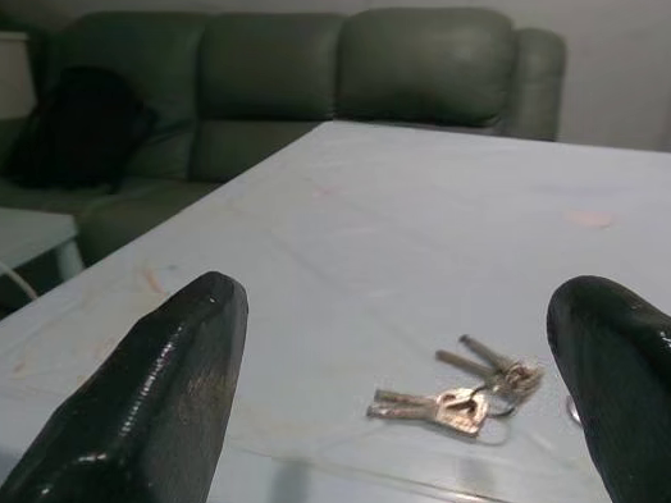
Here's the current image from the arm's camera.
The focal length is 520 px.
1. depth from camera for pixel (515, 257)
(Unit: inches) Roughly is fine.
16 inches
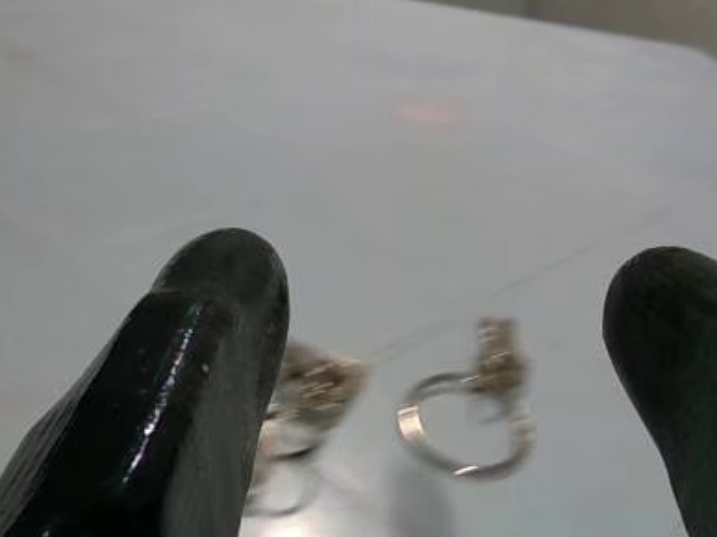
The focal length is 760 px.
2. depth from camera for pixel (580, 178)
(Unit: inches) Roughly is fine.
17 inches
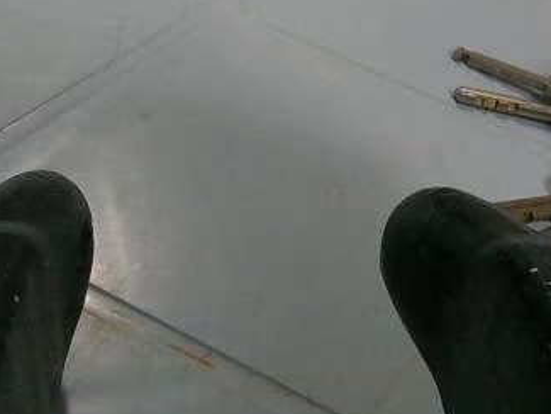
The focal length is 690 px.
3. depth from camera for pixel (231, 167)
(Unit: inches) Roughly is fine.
6 inches
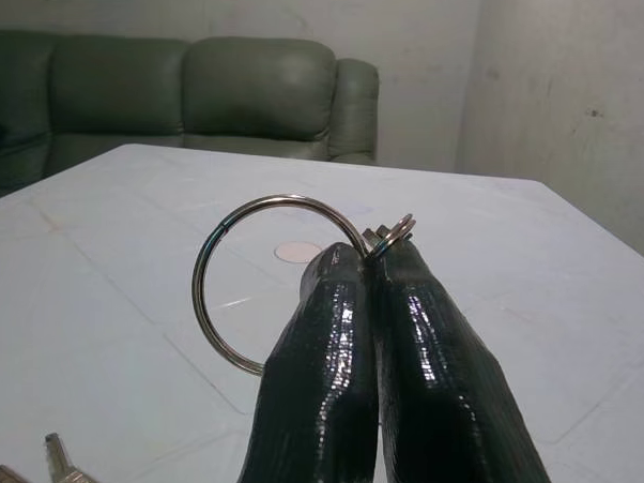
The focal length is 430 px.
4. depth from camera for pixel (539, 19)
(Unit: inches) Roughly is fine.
38 inches
